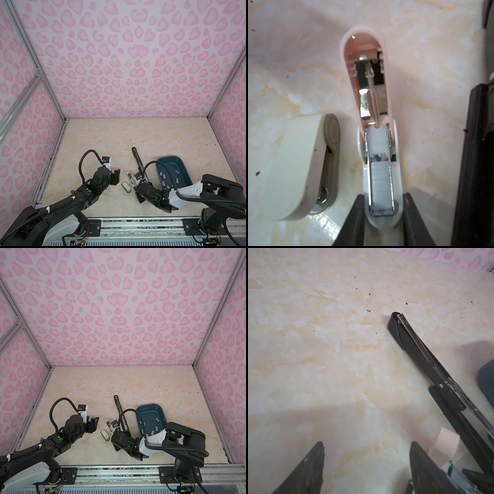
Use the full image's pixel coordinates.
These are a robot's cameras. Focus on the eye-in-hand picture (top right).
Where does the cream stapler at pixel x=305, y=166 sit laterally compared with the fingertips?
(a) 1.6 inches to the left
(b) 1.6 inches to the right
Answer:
a
